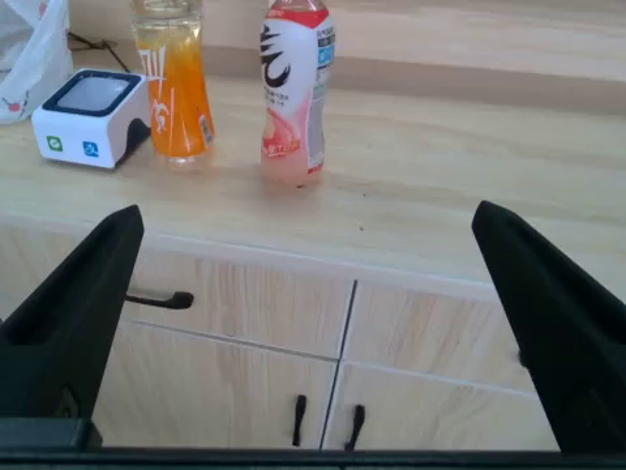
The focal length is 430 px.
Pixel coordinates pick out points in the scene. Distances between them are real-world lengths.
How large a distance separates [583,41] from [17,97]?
0.828 metres

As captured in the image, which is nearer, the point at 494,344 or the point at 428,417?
the point at 494,344

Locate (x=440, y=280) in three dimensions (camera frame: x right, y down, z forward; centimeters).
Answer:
(11.1, 4.0, 38.7)

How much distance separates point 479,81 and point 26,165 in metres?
0.647

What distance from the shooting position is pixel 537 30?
68.4 cm

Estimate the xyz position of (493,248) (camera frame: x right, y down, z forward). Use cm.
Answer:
(4.9, 0.4, 12.0)

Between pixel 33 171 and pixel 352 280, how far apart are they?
1.224ft

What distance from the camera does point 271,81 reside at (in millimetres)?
364

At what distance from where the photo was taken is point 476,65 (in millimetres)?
730

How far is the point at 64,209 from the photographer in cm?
41.8

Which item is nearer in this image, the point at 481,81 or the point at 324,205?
the point at 324,205

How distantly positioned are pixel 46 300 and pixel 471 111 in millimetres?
628

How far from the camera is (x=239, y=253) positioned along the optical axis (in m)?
0.399

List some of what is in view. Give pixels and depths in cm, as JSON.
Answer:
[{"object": "counter", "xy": [518, 157], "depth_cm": 54.4}]

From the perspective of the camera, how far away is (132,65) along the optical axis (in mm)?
696

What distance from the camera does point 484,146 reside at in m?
0.555

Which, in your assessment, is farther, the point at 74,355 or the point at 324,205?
the point at 324,205

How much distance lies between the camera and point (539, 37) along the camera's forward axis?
69.2 centimetres
